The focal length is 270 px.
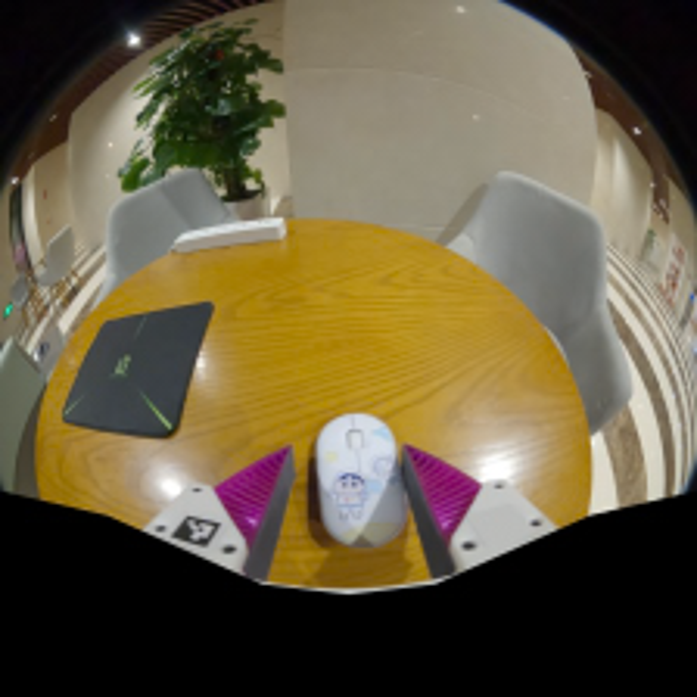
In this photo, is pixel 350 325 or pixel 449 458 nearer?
pixel 449 458

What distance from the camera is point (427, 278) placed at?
368 mm

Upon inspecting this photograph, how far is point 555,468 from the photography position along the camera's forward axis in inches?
6.94

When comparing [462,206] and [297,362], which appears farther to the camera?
[462,206]

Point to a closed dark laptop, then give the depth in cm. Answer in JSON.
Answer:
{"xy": [135, 362], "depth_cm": 26.3}

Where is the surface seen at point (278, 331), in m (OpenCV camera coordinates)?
(-0.079, -0.018, 0.298)

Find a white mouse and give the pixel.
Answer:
(359, 474)

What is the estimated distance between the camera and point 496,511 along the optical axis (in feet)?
0.25

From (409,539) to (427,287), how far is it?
301 millimetres

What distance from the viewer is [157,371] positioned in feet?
0.83

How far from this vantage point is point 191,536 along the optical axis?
6.3cm

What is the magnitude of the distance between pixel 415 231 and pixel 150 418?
1021 mm

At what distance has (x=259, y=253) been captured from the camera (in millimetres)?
425

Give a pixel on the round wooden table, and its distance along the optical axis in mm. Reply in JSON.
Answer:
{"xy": [343, 312], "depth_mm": 318}

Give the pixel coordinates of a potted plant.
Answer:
(210, 110)

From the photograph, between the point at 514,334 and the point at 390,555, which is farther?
the point at 514,334

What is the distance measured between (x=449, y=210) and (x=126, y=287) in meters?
1.05

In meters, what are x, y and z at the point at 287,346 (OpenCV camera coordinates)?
(-0.064, -0.001, 0.282)

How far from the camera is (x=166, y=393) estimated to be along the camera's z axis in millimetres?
236

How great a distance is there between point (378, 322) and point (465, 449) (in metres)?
0.17

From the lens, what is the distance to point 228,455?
0.655 ft
